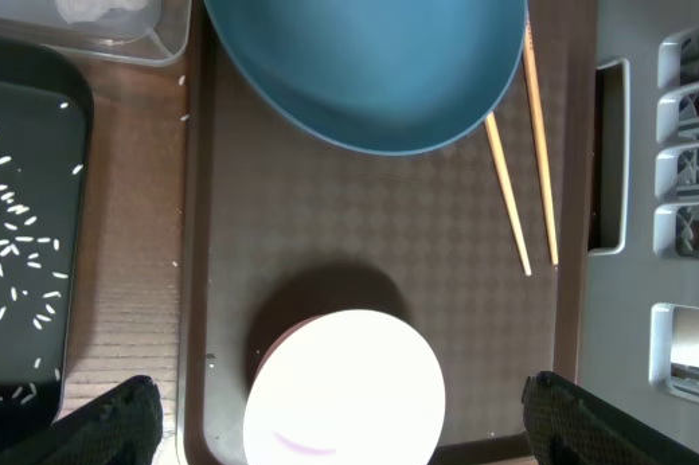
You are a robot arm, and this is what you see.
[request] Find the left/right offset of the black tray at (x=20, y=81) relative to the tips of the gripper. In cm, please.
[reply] left 16.4 centimeters
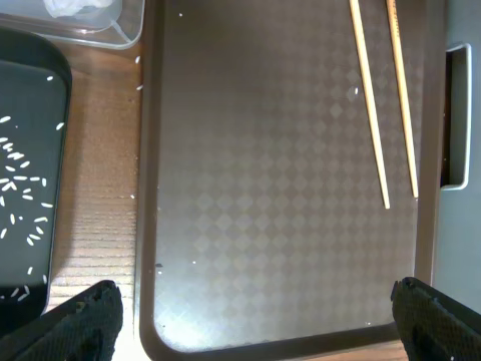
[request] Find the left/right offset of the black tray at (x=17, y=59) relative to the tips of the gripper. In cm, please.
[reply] left 16.3 centimeters
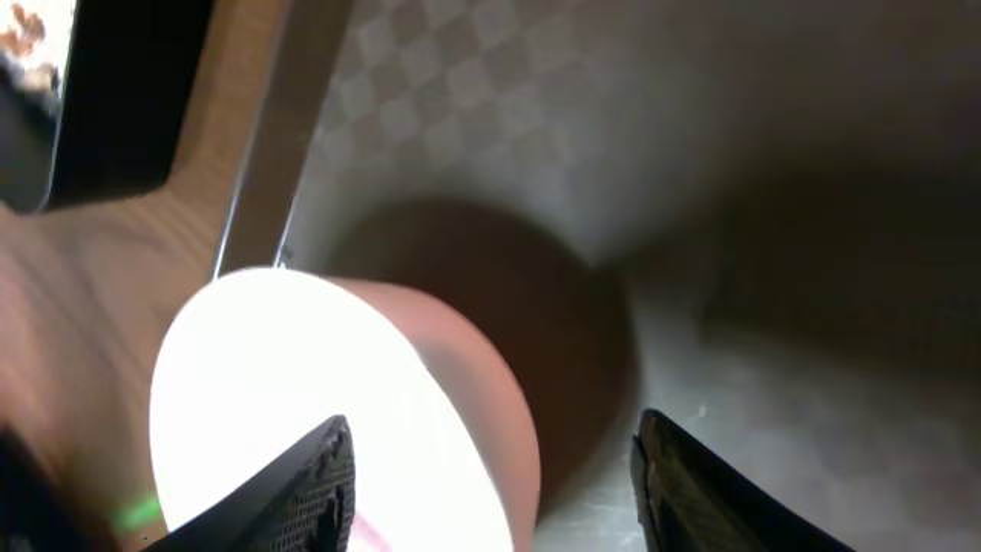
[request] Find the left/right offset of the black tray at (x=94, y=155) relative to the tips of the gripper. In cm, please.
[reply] left 13.6 centimeters
